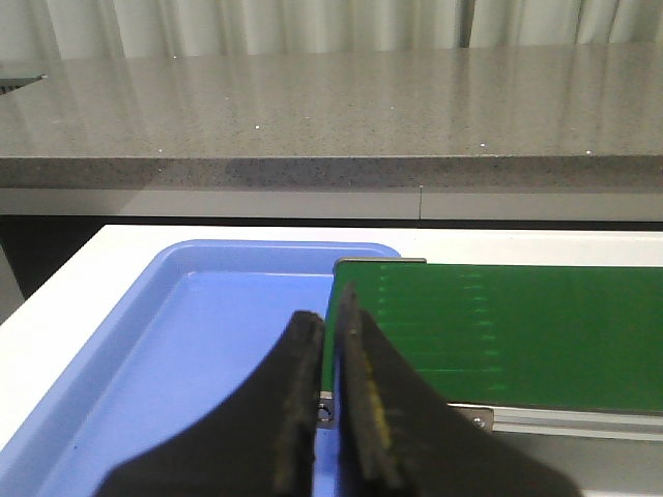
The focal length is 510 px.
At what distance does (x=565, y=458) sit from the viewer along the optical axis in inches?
13.32

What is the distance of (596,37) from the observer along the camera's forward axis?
1.03 meters

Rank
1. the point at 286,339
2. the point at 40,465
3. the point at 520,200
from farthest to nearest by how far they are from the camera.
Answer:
the point at 520,200, the point at 40,465, the point at 286,339

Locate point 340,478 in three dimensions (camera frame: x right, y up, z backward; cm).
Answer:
(0.1, -4.1, -8.4)

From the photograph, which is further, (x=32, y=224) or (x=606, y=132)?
(x=32, y=224)

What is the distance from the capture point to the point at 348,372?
0.08 meters

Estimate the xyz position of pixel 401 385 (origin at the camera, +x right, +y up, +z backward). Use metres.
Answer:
(0.010, -0.024, -0.075)

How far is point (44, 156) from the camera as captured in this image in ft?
2.12

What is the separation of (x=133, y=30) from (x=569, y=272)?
108.5 cm

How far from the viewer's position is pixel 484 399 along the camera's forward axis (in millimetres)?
308

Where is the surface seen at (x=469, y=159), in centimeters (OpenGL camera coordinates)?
(15.4, 7.4, -57.2)

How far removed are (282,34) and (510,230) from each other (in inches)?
29.44

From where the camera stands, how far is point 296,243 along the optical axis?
1.792 ft

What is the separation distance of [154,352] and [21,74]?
3.149 feet

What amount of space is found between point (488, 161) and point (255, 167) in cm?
27.1

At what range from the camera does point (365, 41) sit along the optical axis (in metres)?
1.11

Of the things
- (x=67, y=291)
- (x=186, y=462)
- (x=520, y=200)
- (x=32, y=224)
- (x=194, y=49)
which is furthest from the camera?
(x=194, y=49)

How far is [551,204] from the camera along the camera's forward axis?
0.59m

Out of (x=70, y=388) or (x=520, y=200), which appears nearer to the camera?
(x=70, y=388)

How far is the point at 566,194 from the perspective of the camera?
1.905ft

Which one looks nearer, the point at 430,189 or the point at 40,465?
the point at 40,465

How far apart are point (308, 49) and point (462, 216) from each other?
66.6 cm

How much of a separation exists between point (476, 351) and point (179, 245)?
13.62 inches
